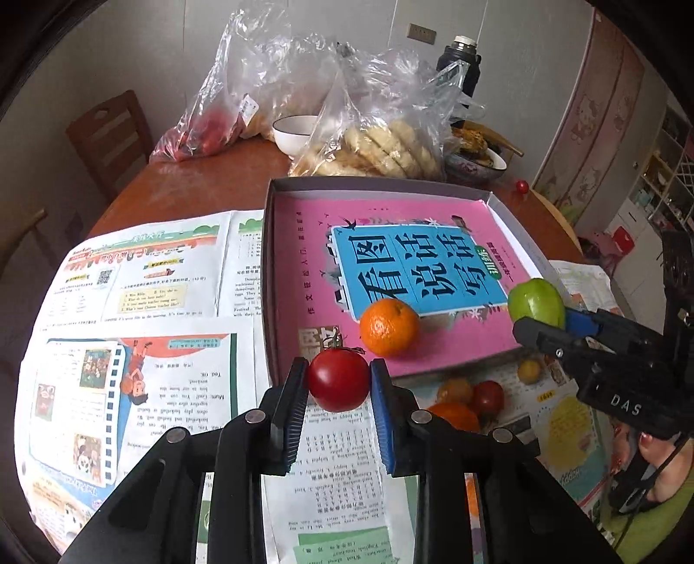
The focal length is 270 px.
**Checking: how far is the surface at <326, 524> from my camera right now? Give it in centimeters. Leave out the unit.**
12.0

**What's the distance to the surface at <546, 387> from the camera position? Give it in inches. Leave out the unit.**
7.5

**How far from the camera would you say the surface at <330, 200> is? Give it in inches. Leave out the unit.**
11.6

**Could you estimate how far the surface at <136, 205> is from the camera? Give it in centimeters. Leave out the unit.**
29.0

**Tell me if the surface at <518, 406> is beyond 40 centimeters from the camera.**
no

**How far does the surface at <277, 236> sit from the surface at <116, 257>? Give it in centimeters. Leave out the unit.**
20.1

